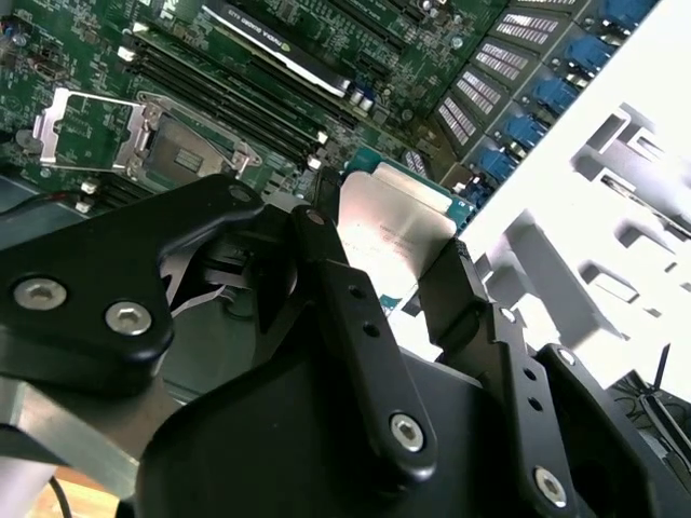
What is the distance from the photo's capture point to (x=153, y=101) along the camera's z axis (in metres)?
0.316

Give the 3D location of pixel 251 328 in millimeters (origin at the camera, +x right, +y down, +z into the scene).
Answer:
(-82, 63, 376)

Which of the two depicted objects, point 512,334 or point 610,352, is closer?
point 512,334

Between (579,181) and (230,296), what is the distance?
321mm

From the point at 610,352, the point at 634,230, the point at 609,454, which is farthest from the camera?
the point at 634,230

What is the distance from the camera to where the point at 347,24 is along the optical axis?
28.9 centimetres

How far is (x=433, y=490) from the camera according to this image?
0.064 m

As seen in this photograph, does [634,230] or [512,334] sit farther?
[634,230]

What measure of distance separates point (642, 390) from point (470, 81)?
1.341m

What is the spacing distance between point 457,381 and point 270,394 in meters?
0.042

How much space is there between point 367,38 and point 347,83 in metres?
0.066

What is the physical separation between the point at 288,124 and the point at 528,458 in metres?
0.296

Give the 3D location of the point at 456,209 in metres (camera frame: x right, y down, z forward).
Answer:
(0.038, -0.016, 0.146)

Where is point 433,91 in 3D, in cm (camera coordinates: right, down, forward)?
(6.5, -12.1, 31.2)

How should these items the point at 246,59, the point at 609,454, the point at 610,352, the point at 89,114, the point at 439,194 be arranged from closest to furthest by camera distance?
the point at 609,454
the point at 439,194
the point at 610,352
the point at 246,59
the point at 89,114

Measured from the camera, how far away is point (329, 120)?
0.322 m

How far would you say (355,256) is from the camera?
0.500 ft

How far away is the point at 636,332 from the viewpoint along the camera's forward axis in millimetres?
459

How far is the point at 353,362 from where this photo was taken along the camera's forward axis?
7.2 cm

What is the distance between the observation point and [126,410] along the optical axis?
6.4 cm

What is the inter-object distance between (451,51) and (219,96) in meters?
0.171

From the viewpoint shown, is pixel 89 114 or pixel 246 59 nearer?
pixel 246 59

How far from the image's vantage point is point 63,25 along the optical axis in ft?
0.963
